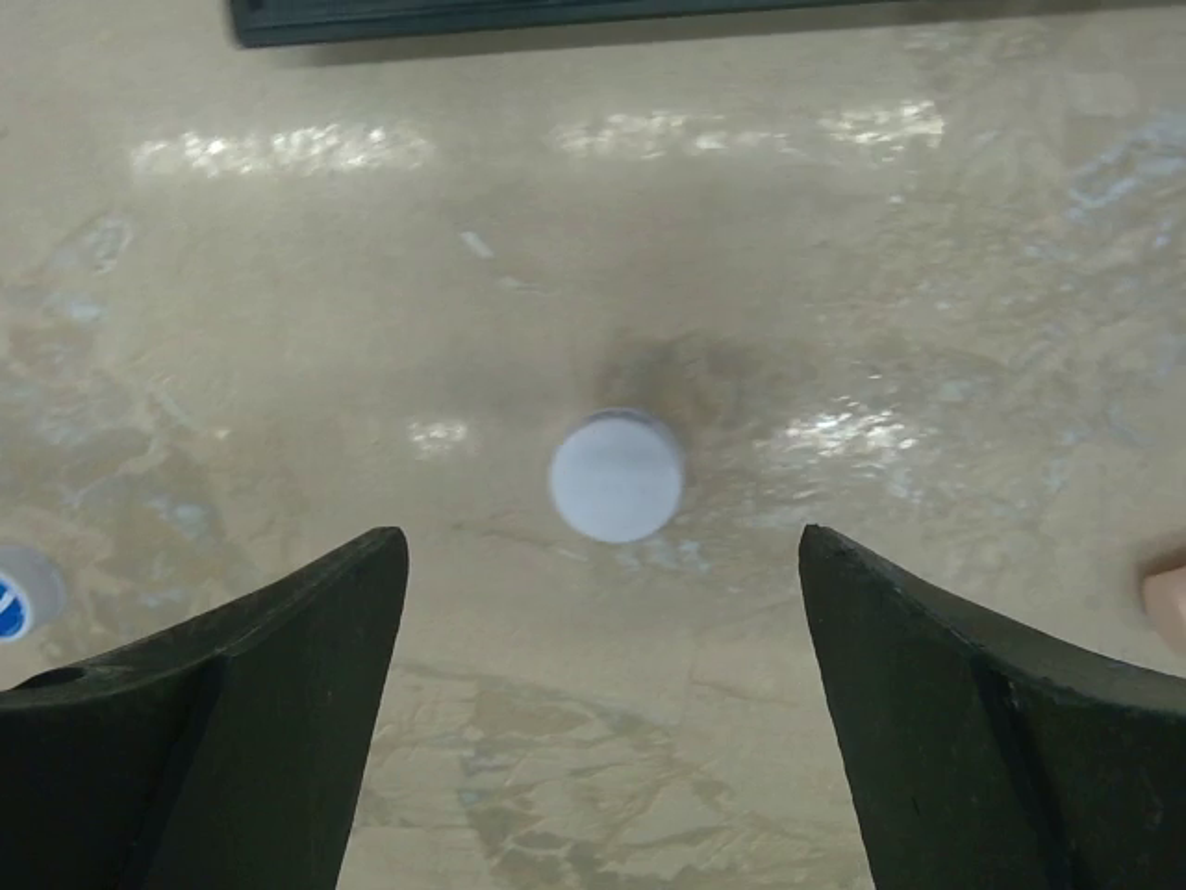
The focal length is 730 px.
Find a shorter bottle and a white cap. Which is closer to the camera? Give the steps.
Shorter bottle: pixel (30, 579), depth ≈ 24.7 cm
White cap: pixel (616, 477), depth ≈ 21.4 cm
Depths: 21.4 < 24.7
Closer: white cap
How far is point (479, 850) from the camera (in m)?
0.28
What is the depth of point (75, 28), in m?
0.20
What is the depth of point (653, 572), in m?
0.23
